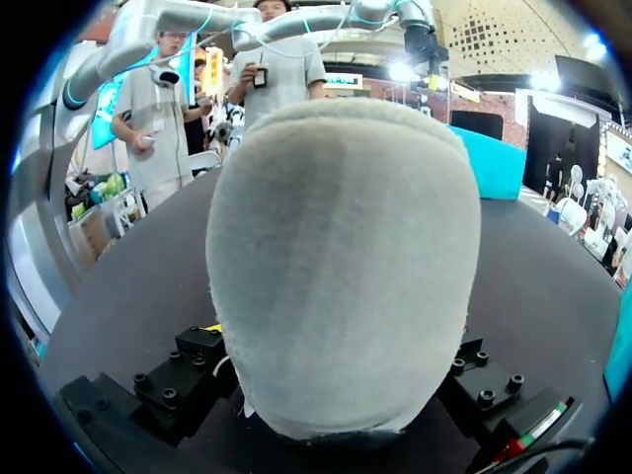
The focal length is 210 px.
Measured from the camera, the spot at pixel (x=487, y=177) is 33.5 centimeters away.
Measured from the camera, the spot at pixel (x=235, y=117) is 223.7 centimeters away.
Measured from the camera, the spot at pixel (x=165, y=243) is 23.3 centimeters away.
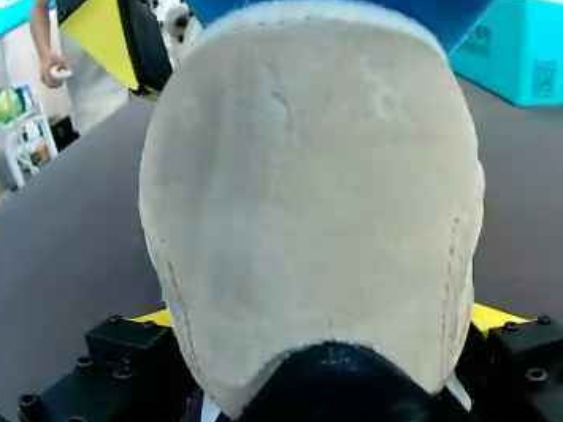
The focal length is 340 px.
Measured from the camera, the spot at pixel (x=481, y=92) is 37.2 centimeters away.
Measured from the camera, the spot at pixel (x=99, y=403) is 5.4 centimeters away.
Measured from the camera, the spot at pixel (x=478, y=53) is 38.1 centimeters away.
